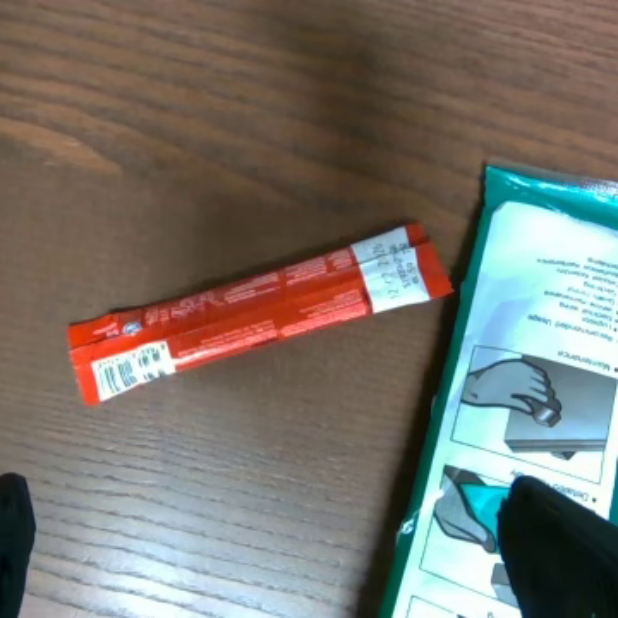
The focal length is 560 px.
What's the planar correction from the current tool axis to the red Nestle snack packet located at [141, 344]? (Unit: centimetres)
Go 4.8 centimeters left and 4.1 centimeters down.

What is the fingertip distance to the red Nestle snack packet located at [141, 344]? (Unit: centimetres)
Looks like 14.4 centimeters.

